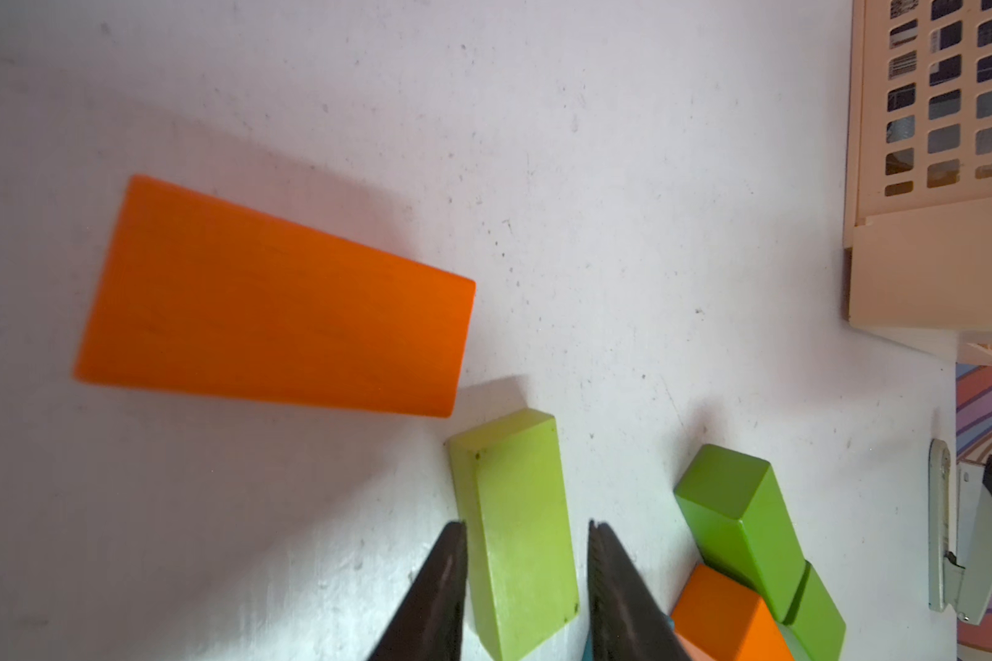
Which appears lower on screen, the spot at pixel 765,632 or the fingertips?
the spot at pixel 765,632

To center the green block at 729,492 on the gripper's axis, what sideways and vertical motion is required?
right by 8.3 centimeters, down by 4.9 centimeters

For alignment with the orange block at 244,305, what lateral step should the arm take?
left by 4.7 centimeters

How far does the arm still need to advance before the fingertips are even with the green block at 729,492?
5.7 centimeters

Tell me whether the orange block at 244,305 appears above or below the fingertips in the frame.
above

